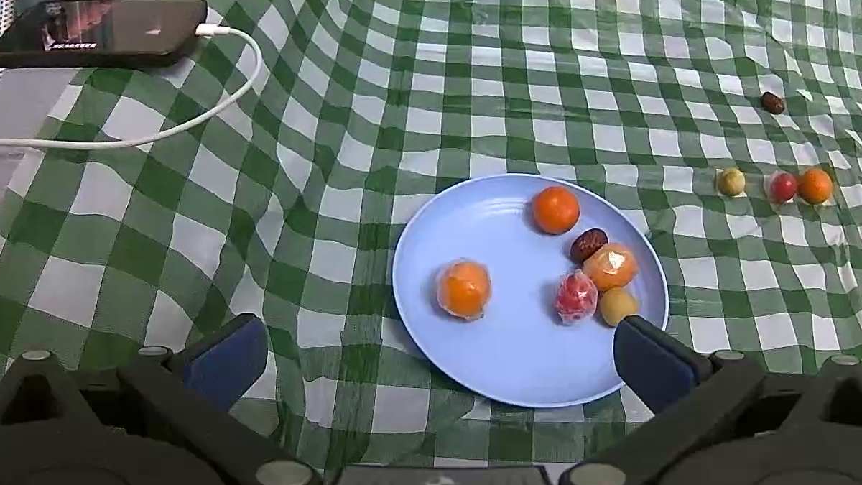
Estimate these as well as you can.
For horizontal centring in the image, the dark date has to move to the left.
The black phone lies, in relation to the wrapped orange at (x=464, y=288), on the left side of it in the image.
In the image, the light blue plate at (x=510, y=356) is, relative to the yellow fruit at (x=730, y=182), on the left.
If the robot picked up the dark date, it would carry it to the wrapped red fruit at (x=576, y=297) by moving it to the left in the frame.
